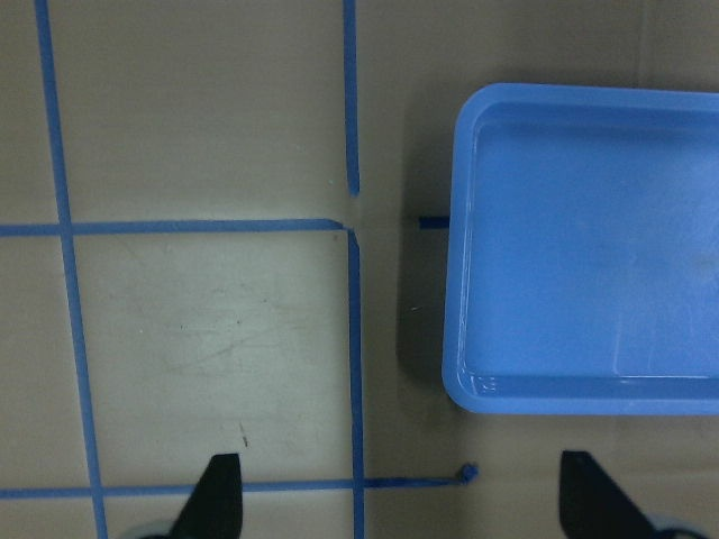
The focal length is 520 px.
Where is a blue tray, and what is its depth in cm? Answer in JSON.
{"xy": [582, 281], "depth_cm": 45.8}
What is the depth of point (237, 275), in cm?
44.8
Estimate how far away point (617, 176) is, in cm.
44.3
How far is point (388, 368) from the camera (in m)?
0.467
